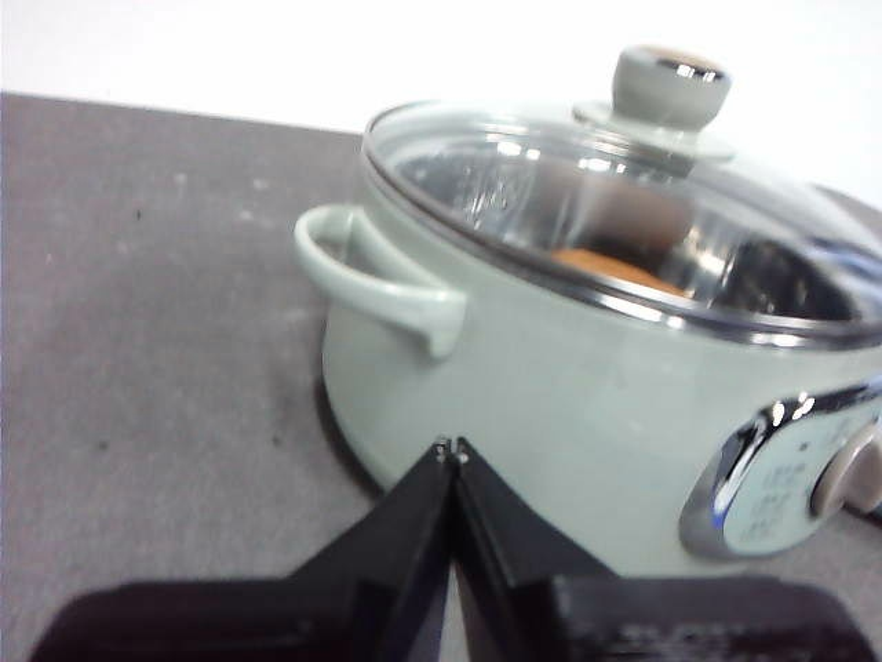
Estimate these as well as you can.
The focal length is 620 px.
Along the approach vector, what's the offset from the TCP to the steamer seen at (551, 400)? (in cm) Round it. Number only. 7
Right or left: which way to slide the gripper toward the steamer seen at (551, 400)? right
